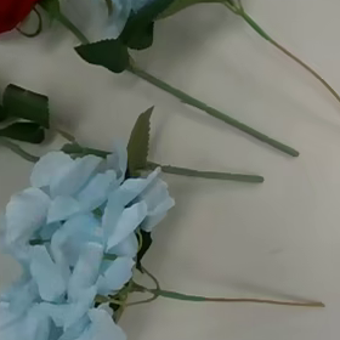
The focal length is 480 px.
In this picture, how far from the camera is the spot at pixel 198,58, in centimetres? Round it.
About 39 cm.
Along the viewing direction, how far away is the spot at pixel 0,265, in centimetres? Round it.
Depth: 34 cm.
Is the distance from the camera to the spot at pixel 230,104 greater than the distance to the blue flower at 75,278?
yes
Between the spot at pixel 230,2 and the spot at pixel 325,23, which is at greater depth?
The farther one is the spot at pixel 325,23.
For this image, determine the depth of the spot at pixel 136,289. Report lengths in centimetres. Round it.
Close to 33 cm.
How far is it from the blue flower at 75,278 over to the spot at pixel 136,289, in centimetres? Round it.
Looks like 10 cm.
